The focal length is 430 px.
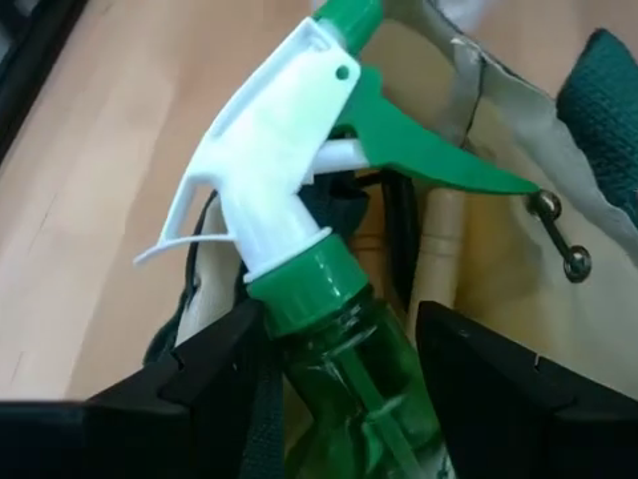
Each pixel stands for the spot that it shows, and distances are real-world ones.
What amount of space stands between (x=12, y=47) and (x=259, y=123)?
0.302 m

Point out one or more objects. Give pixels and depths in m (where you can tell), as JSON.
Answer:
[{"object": "wooden handle", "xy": [441, 253]}, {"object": "green translucent spray bottle", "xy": [309, 173], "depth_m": 0.121}]

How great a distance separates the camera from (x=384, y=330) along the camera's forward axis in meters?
0.110

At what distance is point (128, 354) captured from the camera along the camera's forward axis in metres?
0.224

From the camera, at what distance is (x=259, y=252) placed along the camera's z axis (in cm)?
11.2

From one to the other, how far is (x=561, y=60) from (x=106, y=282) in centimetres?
34.5

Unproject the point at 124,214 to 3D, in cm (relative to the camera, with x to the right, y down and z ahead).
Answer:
(-12.0, -1.5, 25.9)

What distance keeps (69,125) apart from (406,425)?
0.293 m

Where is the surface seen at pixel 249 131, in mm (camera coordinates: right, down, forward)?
(-20, -30, 121)

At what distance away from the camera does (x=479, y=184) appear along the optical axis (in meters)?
0.155

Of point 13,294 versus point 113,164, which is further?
point 113,164

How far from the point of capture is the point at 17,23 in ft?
1.055

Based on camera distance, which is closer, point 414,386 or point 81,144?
point 414,386

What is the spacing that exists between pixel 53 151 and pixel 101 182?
0.046m

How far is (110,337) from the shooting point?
0.227 metres

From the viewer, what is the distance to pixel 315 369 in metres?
0.108

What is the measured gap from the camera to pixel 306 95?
124 millimetres

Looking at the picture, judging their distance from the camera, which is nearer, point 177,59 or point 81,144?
point 81,144
